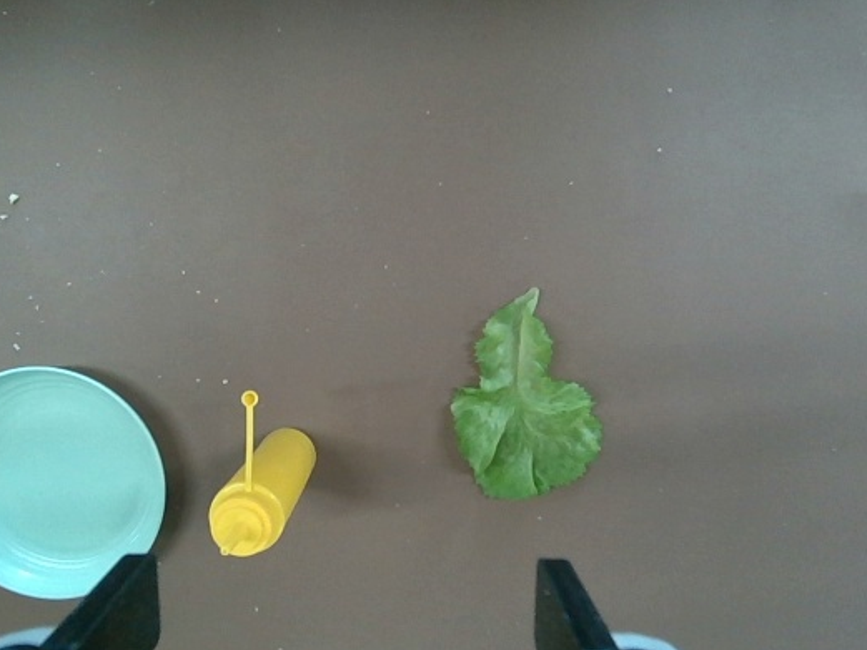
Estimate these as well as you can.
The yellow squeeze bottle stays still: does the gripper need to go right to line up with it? No
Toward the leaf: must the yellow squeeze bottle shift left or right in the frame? Right
